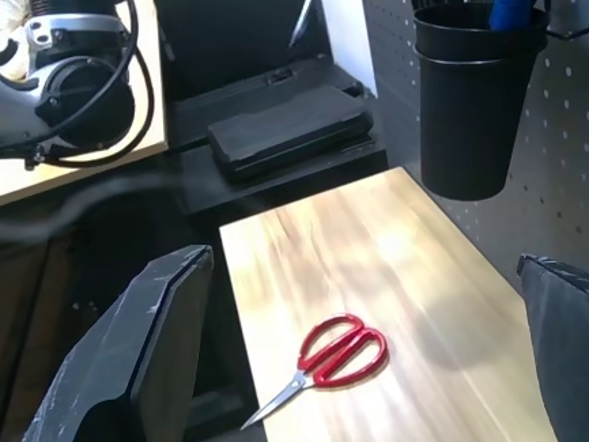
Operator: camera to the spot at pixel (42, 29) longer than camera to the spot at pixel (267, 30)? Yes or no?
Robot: no
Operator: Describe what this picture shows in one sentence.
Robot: Between two dark gripper fingers, a pair of red-handled scissors lies on a light wooden surface, with a black cup by a grey panel on the right and some machinery with a black cable at the upper left.
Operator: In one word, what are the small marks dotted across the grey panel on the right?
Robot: Holes
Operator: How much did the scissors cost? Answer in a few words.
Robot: Can't tell from the photo.
